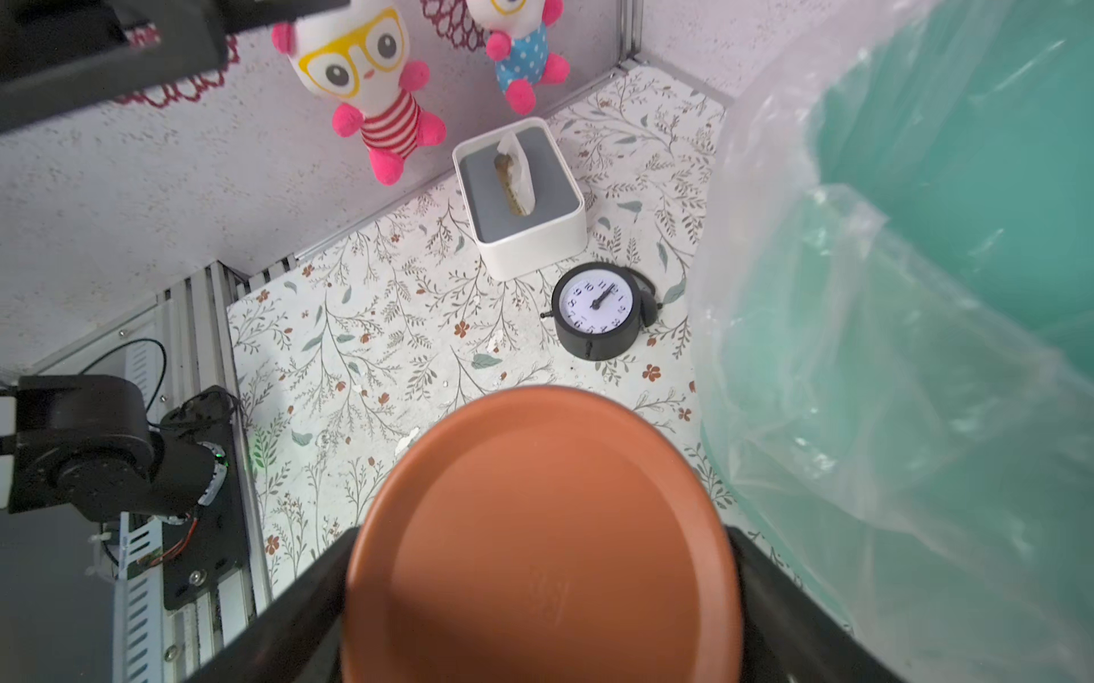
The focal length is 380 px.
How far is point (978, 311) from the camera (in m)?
0.078
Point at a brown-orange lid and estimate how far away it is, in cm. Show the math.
Location: (541, 560)
Opposite edges: (358, 535), (723, 533)
Size in the image = √((723 - 358)² + (535 - 533)²) = 365 px
Real size ≈ 8.2 cm
Distance from the camera = focal length × real size / size in the image = 380 × 8.2 / 365 = 8.5 cm
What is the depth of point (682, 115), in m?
0.537
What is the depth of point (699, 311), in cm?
15.8
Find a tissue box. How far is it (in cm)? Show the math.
Location: (522, 243)
Opposite edges: (469, 217), (573, 178)
Size in the image = √((573 - 469)² + (217 - 178)²) = 111 px
Real size ≈ 12.5 cm
Distance from the camera = focal length × real size / size in the image = 380 × 12.5 / 111 = 42.8 cm
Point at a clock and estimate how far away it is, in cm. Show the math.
Location: (601, 300)
Opposite edges: (562, 345), (635, 271)
Size in the image = √((635 - 562)² + (345 - 271)²) = 104 px
Real size ≈ 9.8 cm
Distance from the camera = focal length × real size / size in the image = 380 × 9.8 / 104 = 35.8 cm
